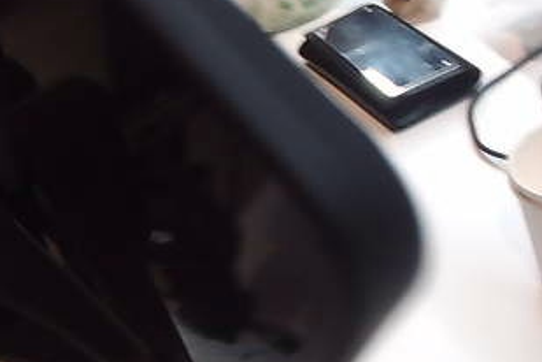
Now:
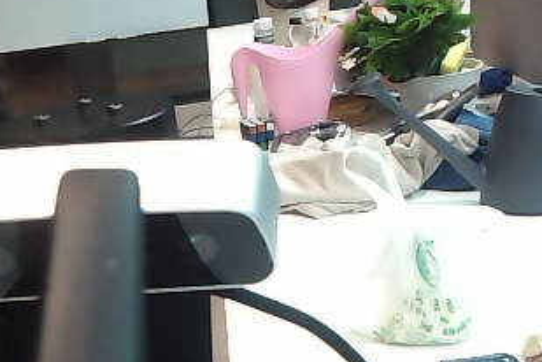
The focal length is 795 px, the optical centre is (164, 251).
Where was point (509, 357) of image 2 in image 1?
[371, 7]
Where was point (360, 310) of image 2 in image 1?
hidden
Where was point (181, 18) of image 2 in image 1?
out of view
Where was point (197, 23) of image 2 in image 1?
out of view
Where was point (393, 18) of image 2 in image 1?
out of view
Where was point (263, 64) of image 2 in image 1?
out of view
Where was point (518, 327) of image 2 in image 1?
out of view
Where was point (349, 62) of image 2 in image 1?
out of view
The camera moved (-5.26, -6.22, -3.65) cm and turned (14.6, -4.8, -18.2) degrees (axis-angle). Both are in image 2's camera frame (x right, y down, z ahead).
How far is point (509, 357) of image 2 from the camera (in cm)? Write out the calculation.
Same point in image 1: (371, 7)
Lens distortion: small
Without the rotation = (371, 7) rotated by (-14.6, 4.8, 18.2) degrees = (469, 296)
Parallax in y = 296 - 357 = -61 px
Pixels from centre = 296 - 251 = 45 px
Depth = (focal length * move down - pixels from centre * move ahead) / parallax = (795 * (-6.22) - 45 * (-3.65)) / (-61) = (-4944.9 - (-164.25)) / (-61) = -4780.65 / (-61) = 78.4 cm
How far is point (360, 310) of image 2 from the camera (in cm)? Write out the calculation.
Same point in image 1: hidden, so can't triangulate
Depth: about 95.0 cm
